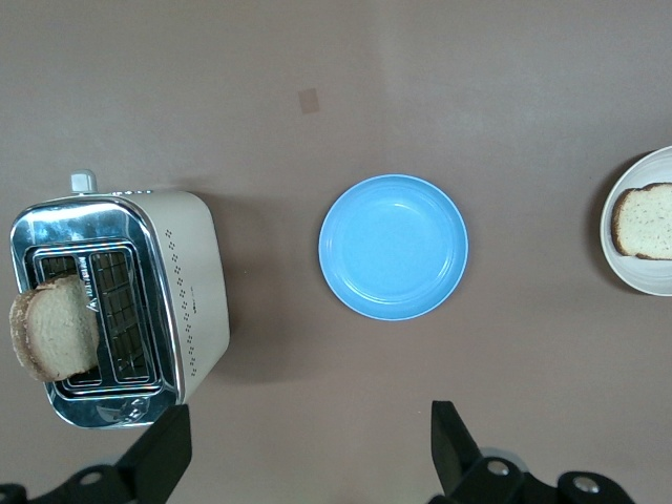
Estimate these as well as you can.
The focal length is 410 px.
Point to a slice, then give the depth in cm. (55,328), 39cm
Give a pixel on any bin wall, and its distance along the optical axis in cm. bin wall not visible
